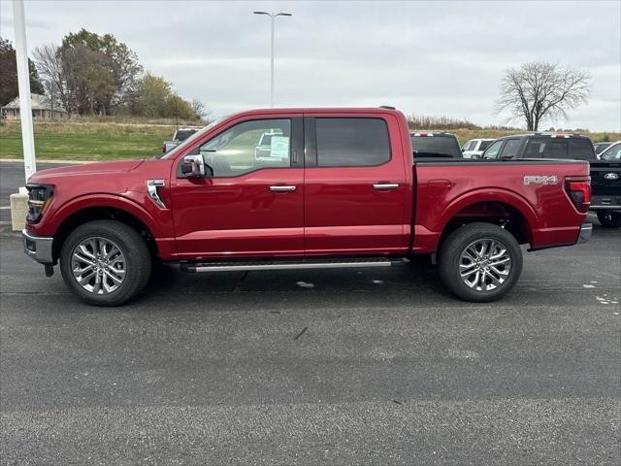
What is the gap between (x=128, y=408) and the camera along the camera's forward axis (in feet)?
10.8

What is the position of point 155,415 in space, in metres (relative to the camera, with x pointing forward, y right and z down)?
(3.22, -0.95, 1.12)

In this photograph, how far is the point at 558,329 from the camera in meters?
4.67

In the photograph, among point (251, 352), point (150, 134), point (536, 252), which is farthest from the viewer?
point (150, 134)

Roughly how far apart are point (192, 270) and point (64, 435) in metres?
2.41

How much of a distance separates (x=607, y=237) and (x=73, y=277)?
8721 millimetres

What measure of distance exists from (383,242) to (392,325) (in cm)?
94

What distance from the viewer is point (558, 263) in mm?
7250

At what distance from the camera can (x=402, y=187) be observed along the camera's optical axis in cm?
521

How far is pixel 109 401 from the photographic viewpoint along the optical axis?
11.1ft

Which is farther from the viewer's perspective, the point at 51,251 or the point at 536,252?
the point at 536,252

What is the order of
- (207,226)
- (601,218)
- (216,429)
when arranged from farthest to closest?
(601,218)
(207,226)
(216,429)

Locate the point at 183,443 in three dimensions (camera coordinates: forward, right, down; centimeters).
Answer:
(292, -70, 117)

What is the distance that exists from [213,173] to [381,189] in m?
1.66

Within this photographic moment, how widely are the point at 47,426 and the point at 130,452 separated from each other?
0.63 metres

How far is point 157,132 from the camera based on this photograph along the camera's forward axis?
52.0 meters

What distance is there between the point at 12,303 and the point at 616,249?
837cm

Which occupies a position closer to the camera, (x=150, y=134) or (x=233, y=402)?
(x=233, y=402)

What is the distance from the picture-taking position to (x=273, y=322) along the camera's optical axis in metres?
4.85

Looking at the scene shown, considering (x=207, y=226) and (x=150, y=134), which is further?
(x=150, y=134)

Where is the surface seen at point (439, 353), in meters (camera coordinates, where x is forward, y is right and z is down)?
(4.15, 1.02, 0.95)

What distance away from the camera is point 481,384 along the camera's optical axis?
362 cm

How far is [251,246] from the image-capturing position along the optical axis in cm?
520
